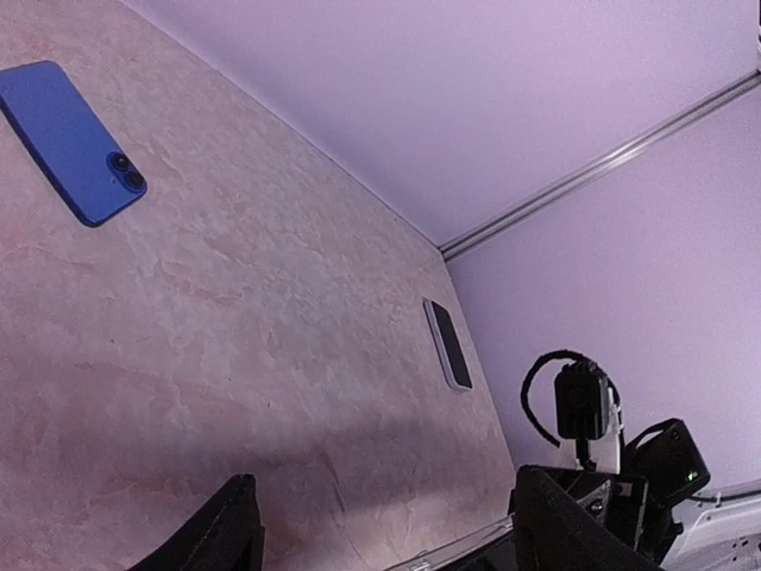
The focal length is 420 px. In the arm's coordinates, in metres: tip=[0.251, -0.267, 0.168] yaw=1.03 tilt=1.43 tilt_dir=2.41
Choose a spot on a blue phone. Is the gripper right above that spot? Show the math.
Blue phone: at (49, 113)
Where the gripper would land: (125, 541)
Error right in the picture: about -0.185 m
Error up in the picture: about 0.203 m
Picture right, in the arm's axes = (cos(yaw), sin(yaw)) = (cos(1.03), sin(1.03)) = (0.515, 0.857)
Picture up, in the arm's axes = (-sin(yaw), cos(yaw)) = (-0.857, 0.515)
Move = error right * picture right + error up * picture up = -0.185 * (0.515, 0.857) + 0.203 * (-0.857, 0.515) = (-0.269, -0.054) m
New position = tip + move = (0.251, -0.267) + (-0.269, -0.054) = (-0.018, -0.321) m
Length of the move = sqrt((-0.269)^2 + (-0.054)^2) = 0.274 m
Lined up (within 0.02 m)? 0.274 >= 0.02, so no
